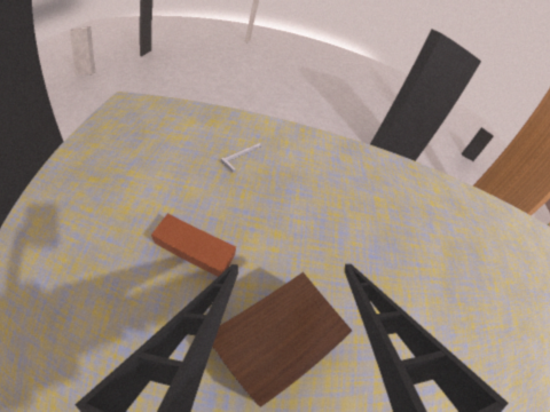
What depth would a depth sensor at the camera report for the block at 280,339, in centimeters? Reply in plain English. Roughly 13.1 centimeters from the viewpoint.
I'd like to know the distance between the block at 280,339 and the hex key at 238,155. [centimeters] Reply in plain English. Looks like 19.0 centimeters.
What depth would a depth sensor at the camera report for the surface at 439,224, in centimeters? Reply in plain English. 26.9 centimeters or so.
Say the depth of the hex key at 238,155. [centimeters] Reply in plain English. 26.0 centimeters, roughly.
